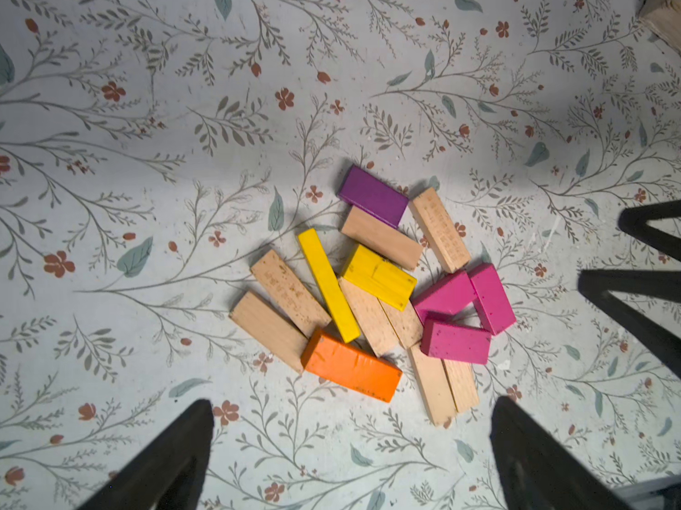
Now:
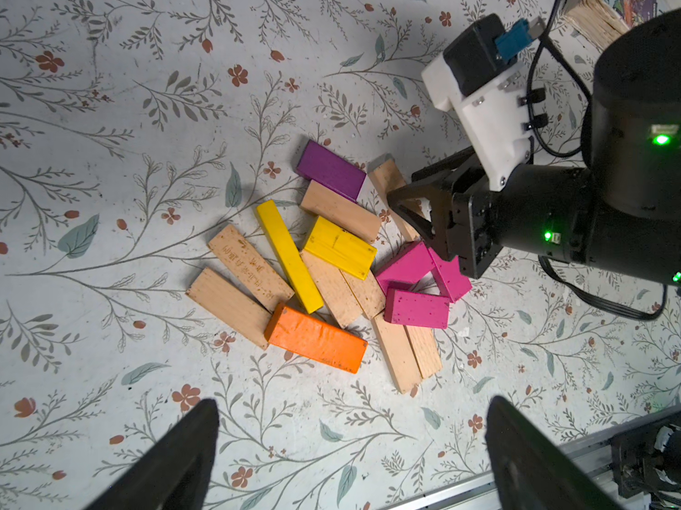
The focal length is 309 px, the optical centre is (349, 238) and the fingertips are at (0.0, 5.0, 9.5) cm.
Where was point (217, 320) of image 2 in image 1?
[256, 341]
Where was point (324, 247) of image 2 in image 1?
[363, 277]
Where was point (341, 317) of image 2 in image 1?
[377, 346]
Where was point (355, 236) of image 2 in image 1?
[395, 264]
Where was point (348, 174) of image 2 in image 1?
[389, 199]
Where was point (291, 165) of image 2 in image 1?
[333, 189]
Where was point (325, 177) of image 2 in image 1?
[366, 203]
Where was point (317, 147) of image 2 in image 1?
[359, 171]
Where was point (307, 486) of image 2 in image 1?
[335, 507]
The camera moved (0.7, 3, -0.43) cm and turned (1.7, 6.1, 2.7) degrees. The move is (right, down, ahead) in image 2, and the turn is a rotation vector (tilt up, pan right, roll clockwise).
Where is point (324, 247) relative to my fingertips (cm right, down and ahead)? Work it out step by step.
Match in image 1: (363, 277)
Lens distortion: small
Without the rotation = (363, 277) rotated by (-1.7, -6.1, -2.7) degrees = (332, 286)
Disparity in y = 286 - 247 = 39 px
Pixels from centre = 286 - 238 = 48 px
Depth = (focal length * move down - pixels from centre * move ahead) / disparity = (309 * 3 - 48 * (-0.43)) / 39 = (927 - (-20.64)) / 39 = 947.64 / 39 = 24.3 cm
Right of the camera = (x - centre x) * depth / focal length = (324 - 349) * 24.3 / 309 = -2.0 cm
Down from the camera = (y - centre y) * depth / focal length = (247 - 238) * 24.3 / 309 = 0.7 cm
From the fingertips = (right, down, depth) - fingertips = (-2.0, 0.7, 24.3) - (0.0, 5.0, 9.5) = (-2.0, -4.3, 14.8) cm
If I closed now, would that point be between the fingertips? no
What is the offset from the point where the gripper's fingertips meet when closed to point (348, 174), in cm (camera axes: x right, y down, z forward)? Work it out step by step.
Match in image 1: (389, 199)
Lens distortion: small
Without the rotation = (389, 199) rotated by (-1.7, -6.1, -2.7) degrees = (354, 208)
Disparity in y = 208 - 174 = 34 px
Pixels from centre = 208 - 238 = -30 px
Depth = (focal length * move down - pixels from centre * move ahead) / disparity = (309 * 3 - (-30) * (-0.43)) / 34 = (927 - 12.9) / 34 = 914.1 / 34 = 26.9 cm
Right of the camera ~ -0.1 cm
Down from the camera ~ -5.2 cm
From the fingertips = (right, down, depth) - fingertips = (-0.1, -5.2, 26.9) - (0.0, 5.0, 9.5) = (-0.1, -10.2, 17.4) cm
If I closed now, would that point be between the fingertips? no
